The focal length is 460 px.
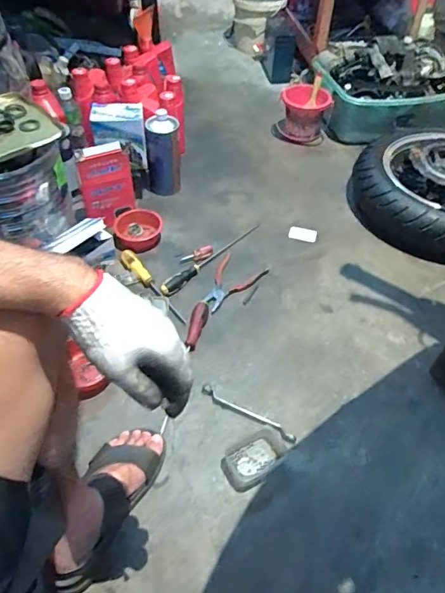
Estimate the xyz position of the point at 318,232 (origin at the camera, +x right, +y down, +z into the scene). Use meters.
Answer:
(0.260, -0.174, 1.256)

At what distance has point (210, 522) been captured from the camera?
74.7cm

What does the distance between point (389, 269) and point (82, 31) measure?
1.492m

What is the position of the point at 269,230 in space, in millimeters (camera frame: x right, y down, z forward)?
(125, -176, 1245)

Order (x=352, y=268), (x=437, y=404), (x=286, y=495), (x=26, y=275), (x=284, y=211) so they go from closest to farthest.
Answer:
1. (x=26, y=275)
2. (x=286, y=495)
3. (x=437, y=404)
4. (x=352, y=268)
5. (x=284, y=211)

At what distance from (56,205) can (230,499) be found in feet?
2.341

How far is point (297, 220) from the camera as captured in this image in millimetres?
1281

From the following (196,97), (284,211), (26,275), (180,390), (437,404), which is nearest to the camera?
(26,275)

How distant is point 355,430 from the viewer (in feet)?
2.847

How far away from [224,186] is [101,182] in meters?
0.381

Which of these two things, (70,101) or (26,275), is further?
(70,101)

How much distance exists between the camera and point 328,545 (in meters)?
0.738

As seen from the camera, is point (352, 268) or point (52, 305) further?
point (352, 268)

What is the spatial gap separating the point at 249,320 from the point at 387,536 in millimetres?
488

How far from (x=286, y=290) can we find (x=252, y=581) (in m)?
0.605

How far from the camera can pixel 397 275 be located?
3.741 ft

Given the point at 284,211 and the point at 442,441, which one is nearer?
the point at 442,441

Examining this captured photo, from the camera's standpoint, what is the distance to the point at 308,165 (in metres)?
1.464

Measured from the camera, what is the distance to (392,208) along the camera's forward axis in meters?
1.182

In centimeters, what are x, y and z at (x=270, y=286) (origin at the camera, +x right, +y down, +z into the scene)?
(11.4, -2.5, 110.1)

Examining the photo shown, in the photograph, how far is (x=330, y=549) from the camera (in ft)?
2.409

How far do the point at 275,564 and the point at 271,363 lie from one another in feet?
1.205

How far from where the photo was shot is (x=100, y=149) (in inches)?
41.81
